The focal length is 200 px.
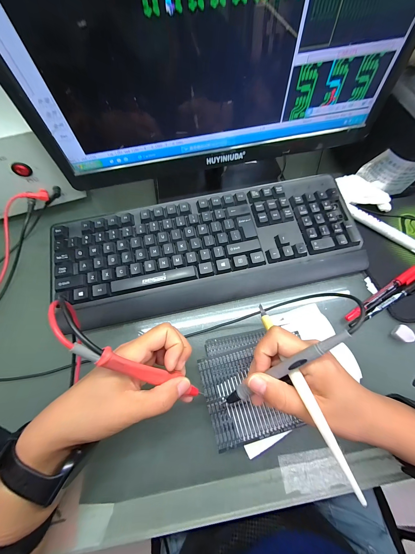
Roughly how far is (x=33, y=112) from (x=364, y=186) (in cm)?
45.8

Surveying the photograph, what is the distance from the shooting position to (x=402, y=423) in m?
0.175

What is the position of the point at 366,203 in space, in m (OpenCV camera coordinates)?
(0.258, -0.120, 0.331)

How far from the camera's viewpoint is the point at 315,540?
0.244 meters

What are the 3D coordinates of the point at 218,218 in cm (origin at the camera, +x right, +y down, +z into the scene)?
(1.7, -8.6, 29.7)

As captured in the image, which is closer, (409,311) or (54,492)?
(54,492)

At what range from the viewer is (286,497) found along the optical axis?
0.697 ft

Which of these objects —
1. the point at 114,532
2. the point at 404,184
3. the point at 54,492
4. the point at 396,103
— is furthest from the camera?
the point at 404,184

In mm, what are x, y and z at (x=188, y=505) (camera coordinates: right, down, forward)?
(-20, 237, 212)

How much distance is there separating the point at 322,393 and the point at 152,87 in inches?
30.25

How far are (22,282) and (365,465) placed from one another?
512 mm

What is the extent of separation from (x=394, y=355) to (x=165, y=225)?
352 millimetres

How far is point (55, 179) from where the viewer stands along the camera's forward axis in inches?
12.37

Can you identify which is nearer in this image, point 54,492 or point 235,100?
point 54,492

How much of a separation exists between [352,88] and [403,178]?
15.1cm

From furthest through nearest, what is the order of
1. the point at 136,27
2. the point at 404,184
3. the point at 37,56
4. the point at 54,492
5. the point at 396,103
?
1. the point at 136,27
2. the point at 37,56
3. the point at 404,184
4. the point at 396,103
5. the point at 54,492

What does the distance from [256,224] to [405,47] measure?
245 mm

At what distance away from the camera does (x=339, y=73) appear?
0.782ft

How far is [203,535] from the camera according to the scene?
1.007 ft

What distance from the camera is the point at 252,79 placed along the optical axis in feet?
1.544

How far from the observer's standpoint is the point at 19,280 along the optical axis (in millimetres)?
321

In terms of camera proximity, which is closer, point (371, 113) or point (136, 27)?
point (371, 113)

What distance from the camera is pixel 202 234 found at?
0.290m
